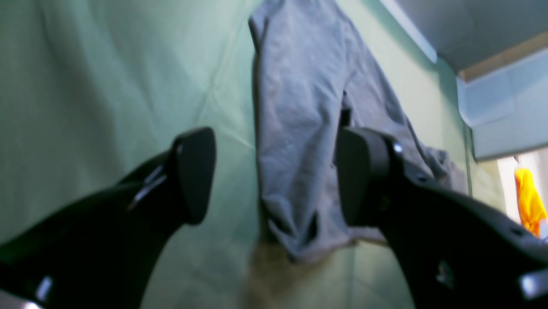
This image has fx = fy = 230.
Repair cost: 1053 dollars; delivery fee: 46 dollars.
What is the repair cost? 1053 dollars
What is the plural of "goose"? Geese
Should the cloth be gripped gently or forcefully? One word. Gently
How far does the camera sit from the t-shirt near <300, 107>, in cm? 30.4 cm.
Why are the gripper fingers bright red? The gripper fingers are actually black, not red.
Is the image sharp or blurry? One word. Blurry
